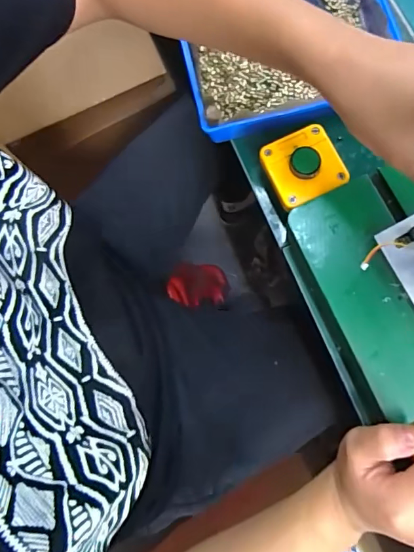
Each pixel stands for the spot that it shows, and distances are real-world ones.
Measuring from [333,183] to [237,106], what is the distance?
14.4cm

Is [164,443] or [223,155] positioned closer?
[164,443]

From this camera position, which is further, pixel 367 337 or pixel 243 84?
pixel 243 84

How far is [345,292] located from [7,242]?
295 mm

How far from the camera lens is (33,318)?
40.4cm

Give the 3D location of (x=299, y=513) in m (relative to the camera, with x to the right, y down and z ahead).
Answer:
(0.086, 0.190, 0.408)

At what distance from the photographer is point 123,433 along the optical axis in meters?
0.421

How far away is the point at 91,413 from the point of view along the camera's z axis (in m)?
0.417

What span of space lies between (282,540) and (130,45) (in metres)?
0.591

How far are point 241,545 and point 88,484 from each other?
14.9cm

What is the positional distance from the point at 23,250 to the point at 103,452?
0.602ft

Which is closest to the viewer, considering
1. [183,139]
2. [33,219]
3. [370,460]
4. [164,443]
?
[370,460]

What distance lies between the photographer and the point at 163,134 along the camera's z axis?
0.648m

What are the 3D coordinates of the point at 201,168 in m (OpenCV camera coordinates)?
(-0.004, -0.182, 0.662)

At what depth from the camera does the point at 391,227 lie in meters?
0.346

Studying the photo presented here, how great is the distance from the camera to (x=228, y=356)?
0.591 meters

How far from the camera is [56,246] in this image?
0.461 meters

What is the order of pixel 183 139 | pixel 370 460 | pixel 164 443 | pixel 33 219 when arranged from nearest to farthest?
pixel 370 460 → pixel 33 219 → pixel 164 443 → pixel 183 139

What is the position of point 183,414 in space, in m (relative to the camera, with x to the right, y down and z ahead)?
(-0.020, 0.152, 0.572)

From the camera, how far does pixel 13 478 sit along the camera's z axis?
320mm

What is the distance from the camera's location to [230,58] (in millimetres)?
432

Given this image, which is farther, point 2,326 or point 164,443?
point 164,443

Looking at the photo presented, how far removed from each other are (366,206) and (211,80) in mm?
226
